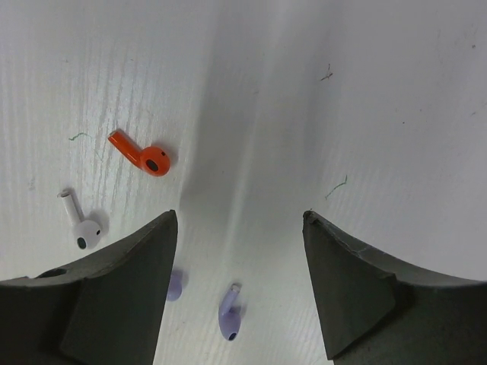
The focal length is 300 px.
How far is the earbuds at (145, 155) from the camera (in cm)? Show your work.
Real size ≈ 3.2 cm
Edges: (109, 137), (170, 168)
Size in the image = √((170 − 109)² + (168 − 137)²) = 68 px
Distance = focal length × real size / size in the image = 300 × 3.2 / 68 = 14.1 cm
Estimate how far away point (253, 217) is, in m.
0.166
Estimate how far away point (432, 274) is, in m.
0.073
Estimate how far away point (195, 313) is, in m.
0.187
